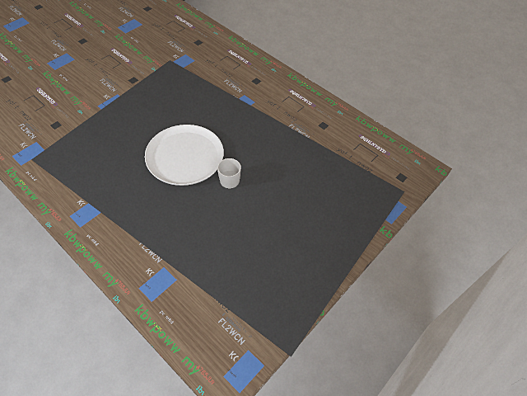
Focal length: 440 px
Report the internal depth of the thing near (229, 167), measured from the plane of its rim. around 3.5 cm
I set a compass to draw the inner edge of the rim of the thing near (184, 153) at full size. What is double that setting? around 16.0 cm
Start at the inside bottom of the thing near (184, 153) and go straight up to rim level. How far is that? around 1.0 cm
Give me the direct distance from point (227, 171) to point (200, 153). around 7.9 cm
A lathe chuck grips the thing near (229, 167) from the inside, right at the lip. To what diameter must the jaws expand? around 4.3 cm
